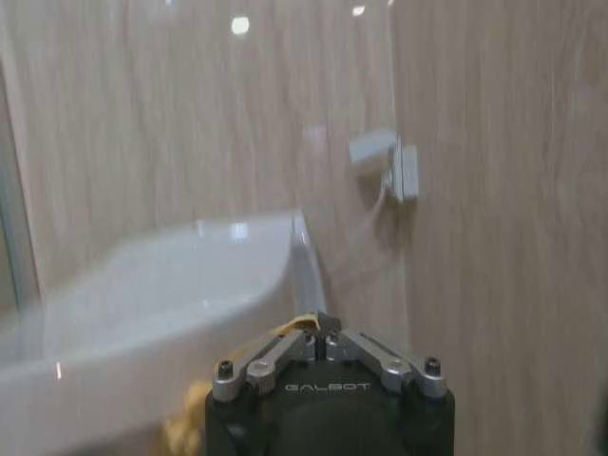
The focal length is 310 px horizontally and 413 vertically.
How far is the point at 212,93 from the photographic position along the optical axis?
78.4 cm

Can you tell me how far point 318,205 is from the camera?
80.8 cm

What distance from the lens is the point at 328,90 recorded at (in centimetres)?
78.2

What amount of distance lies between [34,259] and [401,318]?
98.8cm

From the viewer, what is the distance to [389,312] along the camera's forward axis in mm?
834

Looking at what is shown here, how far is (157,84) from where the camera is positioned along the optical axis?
783mm

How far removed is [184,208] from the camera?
0.81m

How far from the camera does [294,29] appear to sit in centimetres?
77.1

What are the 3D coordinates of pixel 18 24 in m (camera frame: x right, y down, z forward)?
(-0.719, -0.386, 0.771)

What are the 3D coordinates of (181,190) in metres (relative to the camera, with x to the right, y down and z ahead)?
(-0.326, -0.079, 0.806)

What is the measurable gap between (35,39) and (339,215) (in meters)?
0.84

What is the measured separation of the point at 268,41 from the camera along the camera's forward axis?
77.3 centimetres

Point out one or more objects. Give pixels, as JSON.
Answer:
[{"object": "lid", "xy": [181, 280]}, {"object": "yellow ribbon", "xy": [283, 332]}]

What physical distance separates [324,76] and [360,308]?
463mm

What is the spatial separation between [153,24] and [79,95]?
0.23 meters
